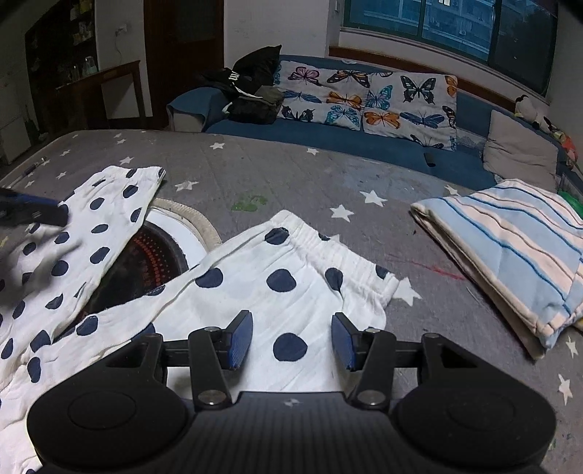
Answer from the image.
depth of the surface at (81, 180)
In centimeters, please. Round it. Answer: around 31 cm
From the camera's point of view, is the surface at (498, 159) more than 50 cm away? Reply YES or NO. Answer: YES
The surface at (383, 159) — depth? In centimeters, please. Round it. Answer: around 111 cm
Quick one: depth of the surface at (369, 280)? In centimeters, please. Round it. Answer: around 19 cm
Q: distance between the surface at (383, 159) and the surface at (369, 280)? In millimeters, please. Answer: around 1087 mm
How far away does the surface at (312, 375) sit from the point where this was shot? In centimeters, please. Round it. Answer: around 15 cm
